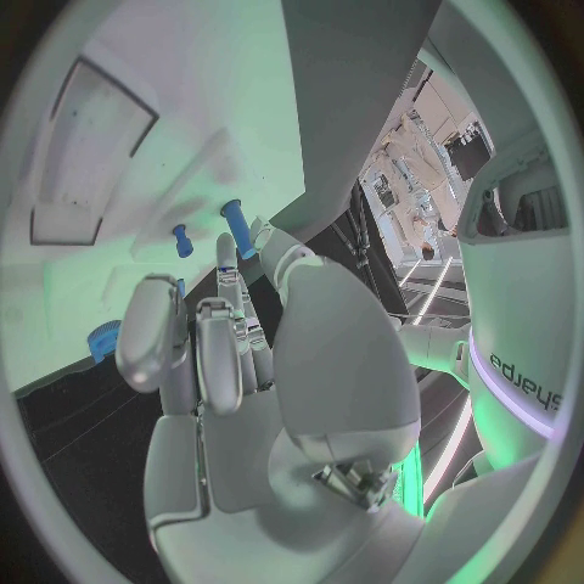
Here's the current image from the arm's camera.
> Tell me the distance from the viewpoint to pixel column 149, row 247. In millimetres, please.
108 mm
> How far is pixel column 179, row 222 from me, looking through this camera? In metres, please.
0.112 m
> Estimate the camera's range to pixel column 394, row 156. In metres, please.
1.844 m
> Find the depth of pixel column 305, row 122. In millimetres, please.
107 mm
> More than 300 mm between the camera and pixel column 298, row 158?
No
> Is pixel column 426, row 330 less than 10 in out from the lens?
No
